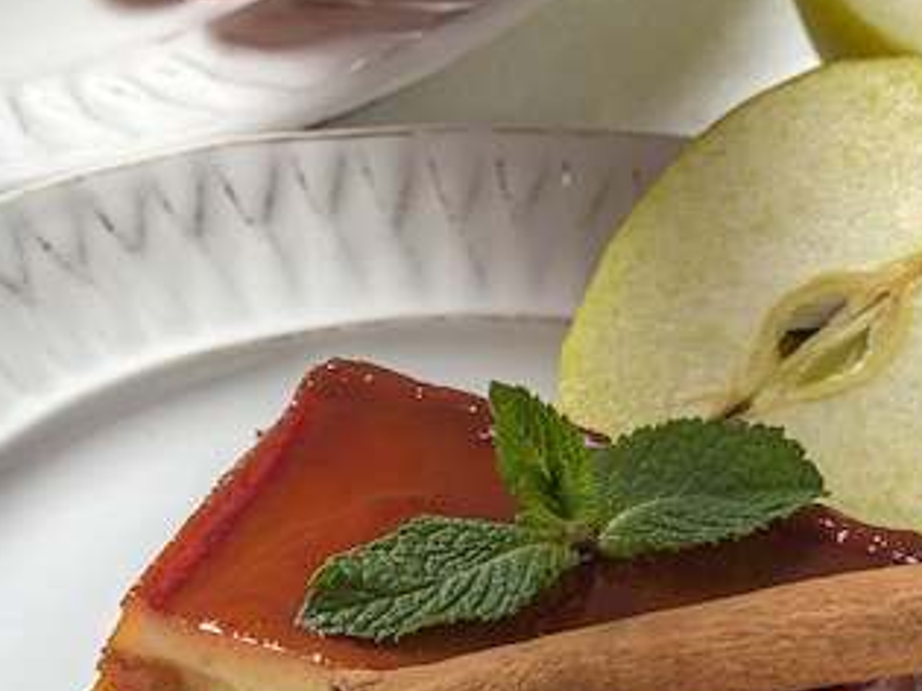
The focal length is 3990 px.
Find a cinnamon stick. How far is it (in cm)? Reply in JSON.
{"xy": [715, 657], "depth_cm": 43.9}
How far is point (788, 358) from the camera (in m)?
0.50
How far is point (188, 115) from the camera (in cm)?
55.7
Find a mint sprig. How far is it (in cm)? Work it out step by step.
Position in the image: (563, 519)
Edges: (305, 601), (797, 443)
Apparent size = √((797 − 305)² + (601 − 443)²) = 517 px
Actual size ≈ 5.9 cm
Depth = focal length × actual size ÷ apparent size = 3990 × 5.9 ÷ 517 = 45.5 cm
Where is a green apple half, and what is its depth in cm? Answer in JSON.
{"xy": [864, 303], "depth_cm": 49.7}
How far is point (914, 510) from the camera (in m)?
0.48
